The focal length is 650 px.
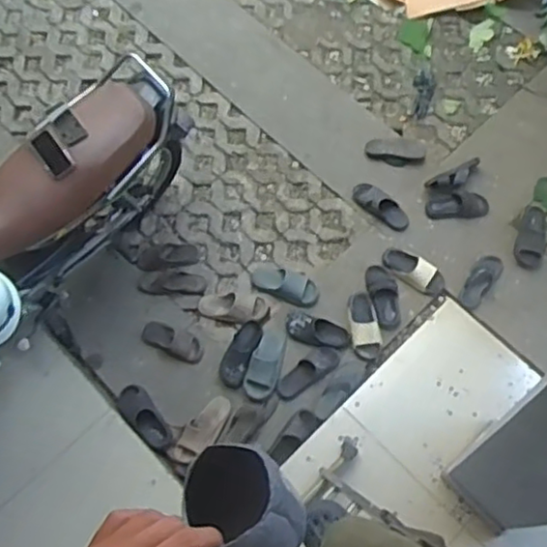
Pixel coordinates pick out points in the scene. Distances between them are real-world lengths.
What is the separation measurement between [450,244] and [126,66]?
135.2cm

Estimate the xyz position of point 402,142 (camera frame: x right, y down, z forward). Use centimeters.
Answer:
(54.3, -54.4, 269.2)

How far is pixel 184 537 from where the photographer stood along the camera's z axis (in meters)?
0.42

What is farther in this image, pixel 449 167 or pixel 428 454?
pixel 449 167

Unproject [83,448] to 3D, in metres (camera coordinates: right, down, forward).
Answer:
(-0.634, 0.599, 2.311)

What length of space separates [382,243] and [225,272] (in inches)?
24.13

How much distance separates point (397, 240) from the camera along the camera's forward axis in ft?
8.21

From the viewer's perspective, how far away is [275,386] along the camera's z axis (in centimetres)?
235.9

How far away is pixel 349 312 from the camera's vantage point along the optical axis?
7.931ft

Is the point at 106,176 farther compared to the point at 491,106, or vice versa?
the point at 491,106

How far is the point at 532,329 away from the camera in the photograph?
231.9cm

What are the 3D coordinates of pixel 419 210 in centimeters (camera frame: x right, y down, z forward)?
(58.7, -25.1, 255.7)

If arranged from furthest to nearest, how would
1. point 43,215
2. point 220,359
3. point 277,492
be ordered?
point 220,359 > point 43,215 > point 277,492

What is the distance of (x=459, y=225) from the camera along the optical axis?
98.36 inches

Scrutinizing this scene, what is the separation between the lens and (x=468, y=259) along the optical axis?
2443 mm

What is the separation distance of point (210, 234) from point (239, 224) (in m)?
0.12

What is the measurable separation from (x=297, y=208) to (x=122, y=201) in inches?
26.90

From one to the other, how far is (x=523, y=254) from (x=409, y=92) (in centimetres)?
87.8

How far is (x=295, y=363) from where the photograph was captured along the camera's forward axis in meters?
2.38

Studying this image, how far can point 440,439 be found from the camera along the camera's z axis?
7.091 feet

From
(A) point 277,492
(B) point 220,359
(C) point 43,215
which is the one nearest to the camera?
(A) point 277,492

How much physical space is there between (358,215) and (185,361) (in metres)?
0.88
